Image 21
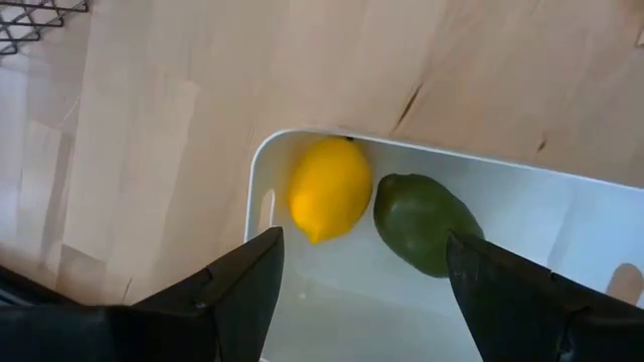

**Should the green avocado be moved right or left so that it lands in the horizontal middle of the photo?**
Left

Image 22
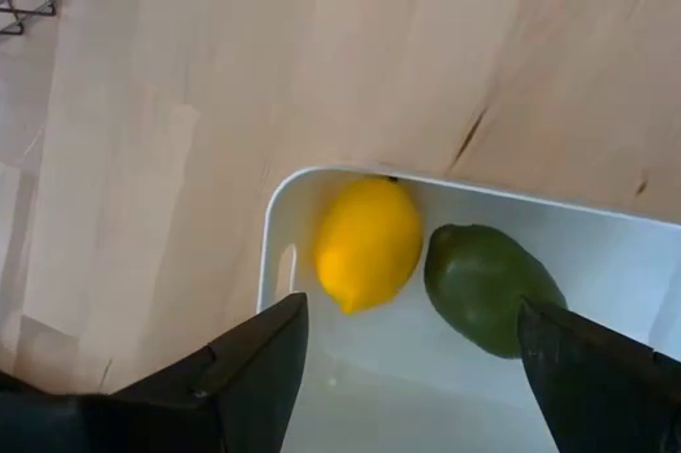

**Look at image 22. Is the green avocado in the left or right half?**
Right

